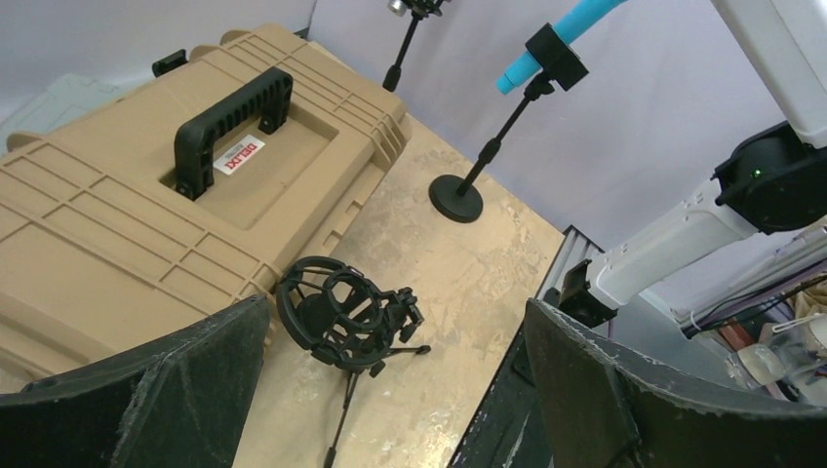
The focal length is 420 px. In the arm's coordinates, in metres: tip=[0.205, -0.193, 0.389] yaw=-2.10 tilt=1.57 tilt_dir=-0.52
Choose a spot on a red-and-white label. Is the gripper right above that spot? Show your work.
Red-and-white label: at (236, 156)
Going straight down, the gripper lands at: (312, 438)
Offset right in the picture ~ -0.111 m
Offset up in the picture ~ 0.237 m
Picture right, in the arm's axes = (cos(yaw), sin(yaw)) = (cos(-2.10), sin(-2.10)) = (-0.505, -0.863)
Picture up, in the arm's axes = (-sin(yaw), cos(yaw)) = (0.863, -0.505)
Move = offset right * picture right + offset up * picture up = -0.111 * (-0.505, -0.863) + 0.237 * (0.863, -0.505) = (0.261, -0.024) m
Target = tip + move = (0.205, -0.193) + (0.261, -0.024) = (0.466, -0.217) m
Length of the move = sqrt(0.261**2 + (-0.024)**2) = 0.262 m
Lined up (within 0.02 m)? 0.262 >= 0.02, so no
